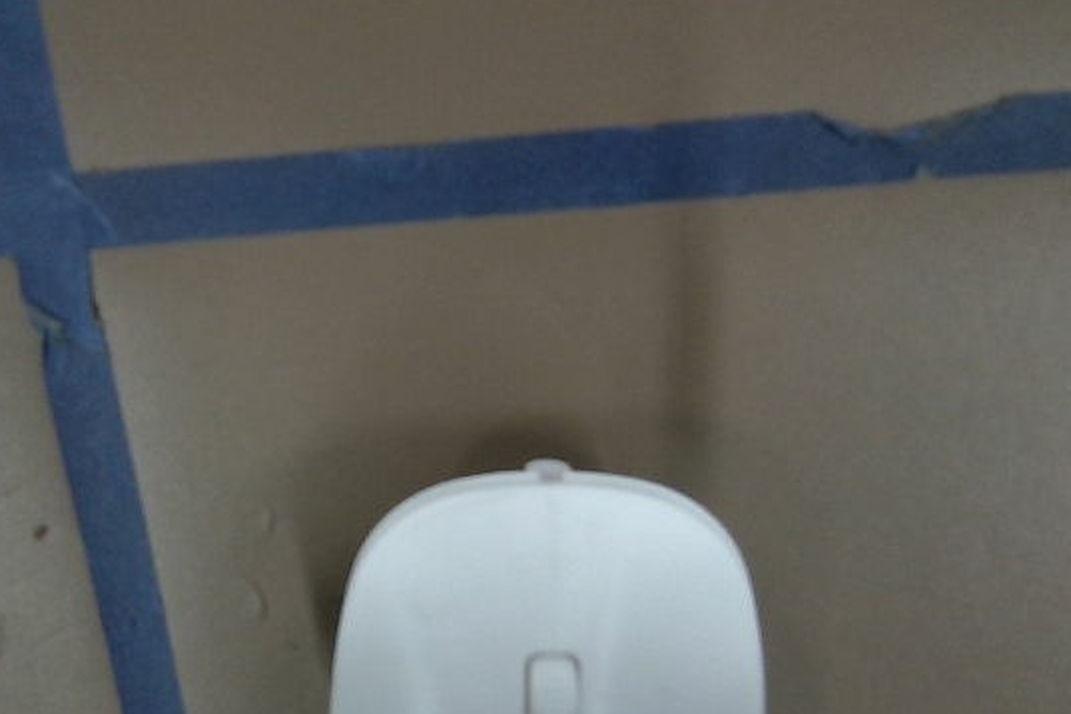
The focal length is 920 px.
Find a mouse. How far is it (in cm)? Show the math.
Pixel: (547, 695)
Endpoints: (332, 695), (762, 695)
Size in pixels = 762 - 332 = 430 px
Real size ≈ 5.7 cm
Distance = focal length · real size / size in pixels = 920 · 5.7 / 430 = 12.2 cm
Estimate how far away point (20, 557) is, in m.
0.14
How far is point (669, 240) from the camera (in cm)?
12.4
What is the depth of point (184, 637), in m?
0.14
